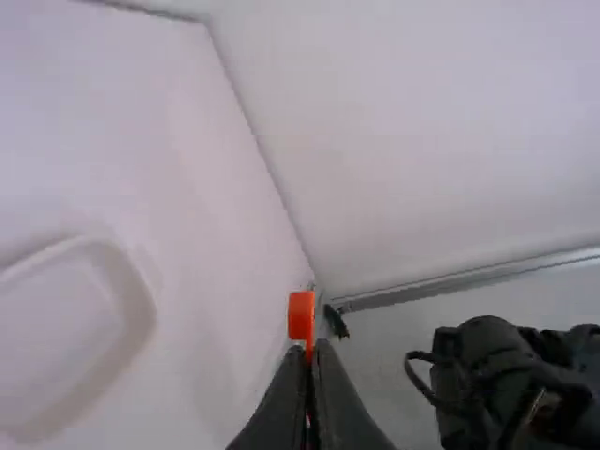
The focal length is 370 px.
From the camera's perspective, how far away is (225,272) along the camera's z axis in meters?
0.646

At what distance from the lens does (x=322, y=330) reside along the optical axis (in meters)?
0.902

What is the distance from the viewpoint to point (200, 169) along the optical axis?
658 millimetres

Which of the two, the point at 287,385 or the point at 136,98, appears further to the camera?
the point at 136,98

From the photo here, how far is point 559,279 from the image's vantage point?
859 mm

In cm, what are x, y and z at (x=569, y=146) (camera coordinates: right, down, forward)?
(55.2, -17.3, 76.4)

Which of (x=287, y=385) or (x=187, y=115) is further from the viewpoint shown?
(x=187, y=115)

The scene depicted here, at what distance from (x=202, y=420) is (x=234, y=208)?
1.264ft

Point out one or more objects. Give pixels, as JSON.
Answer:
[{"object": "tie", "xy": [301, 314]}]

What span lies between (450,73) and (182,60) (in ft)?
1.780

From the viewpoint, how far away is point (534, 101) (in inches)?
29.35

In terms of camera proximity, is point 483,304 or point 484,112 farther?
point 483,304

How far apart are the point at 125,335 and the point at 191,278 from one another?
0.159 metres

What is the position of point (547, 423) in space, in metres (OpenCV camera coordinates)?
(0.133, 0.108, 0.201)

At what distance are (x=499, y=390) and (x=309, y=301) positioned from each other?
20.0 centimetres

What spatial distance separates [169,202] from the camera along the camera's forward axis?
1.829ft

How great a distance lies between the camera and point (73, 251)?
371 mm

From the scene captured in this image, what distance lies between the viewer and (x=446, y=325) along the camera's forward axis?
968 mm
